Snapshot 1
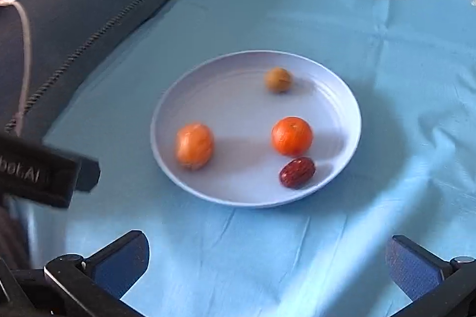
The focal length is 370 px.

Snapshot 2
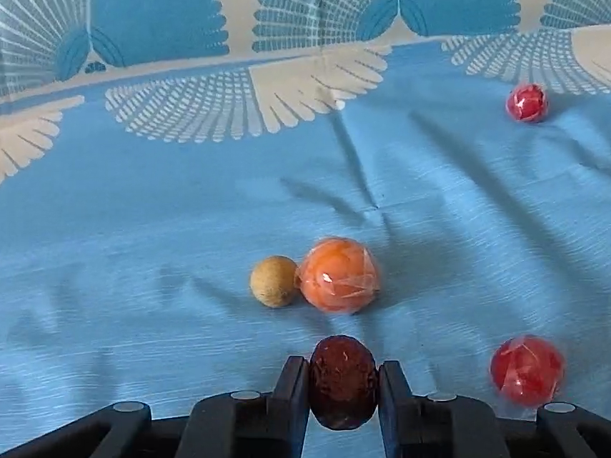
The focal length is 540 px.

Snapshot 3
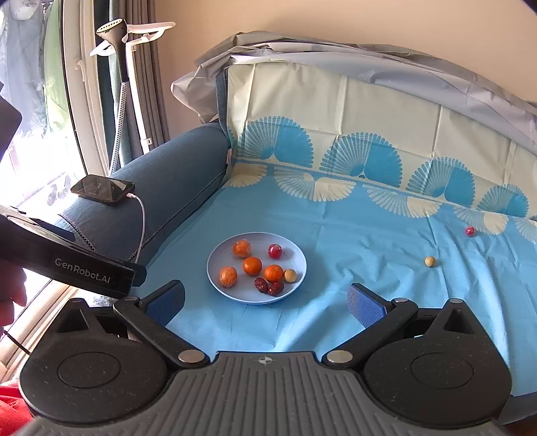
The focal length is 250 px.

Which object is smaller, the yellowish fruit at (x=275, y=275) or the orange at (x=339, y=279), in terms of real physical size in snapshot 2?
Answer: the yellowish fruit
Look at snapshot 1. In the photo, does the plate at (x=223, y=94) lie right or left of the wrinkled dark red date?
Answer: left
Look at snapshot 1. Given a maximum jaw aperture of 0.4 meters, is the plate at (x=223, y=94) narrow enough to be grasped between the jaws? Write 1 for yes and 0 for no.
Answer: 1
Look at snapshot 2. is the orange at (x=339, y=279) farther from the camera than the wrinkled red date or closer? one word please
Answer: farther
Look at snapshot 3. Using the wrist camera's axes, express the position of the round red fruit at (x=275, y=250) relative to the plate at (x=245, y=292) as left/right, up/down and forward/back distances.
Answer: right 0.057 meters, up 0.072 meters, forward 0.070 meters
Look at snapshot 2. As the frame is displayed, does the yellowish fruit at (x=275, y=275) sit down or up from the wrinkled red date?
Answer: up
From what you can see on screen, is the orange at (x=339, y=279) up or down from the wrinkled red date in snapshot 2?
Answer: up
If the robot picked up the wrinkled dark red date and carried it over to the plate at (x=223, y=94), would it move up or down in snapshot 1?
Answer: up
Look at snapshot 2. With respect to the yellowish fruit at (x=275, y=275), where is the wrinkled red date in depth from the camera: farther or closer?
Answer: closer
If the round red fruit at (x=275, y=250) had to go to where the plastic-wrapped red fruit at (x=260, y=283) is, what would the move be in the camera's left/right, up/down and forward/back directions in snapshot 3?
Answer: left 0.029 meters, down 0.055 meters, back 0.069 meters
